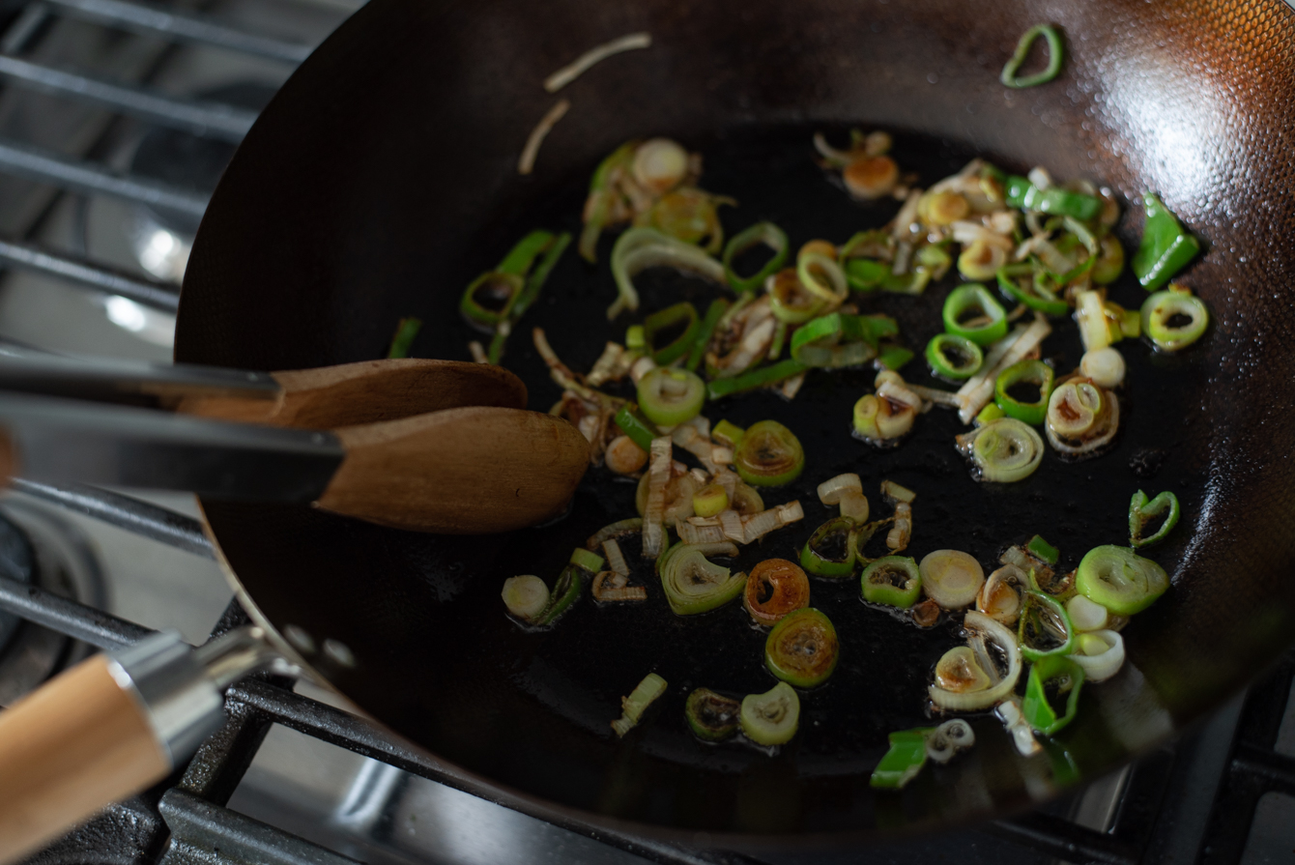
1. Quick one: depth of the sliced green onion @ (653,255)? I need it in m.
It's roughly 0.322m from the lens.
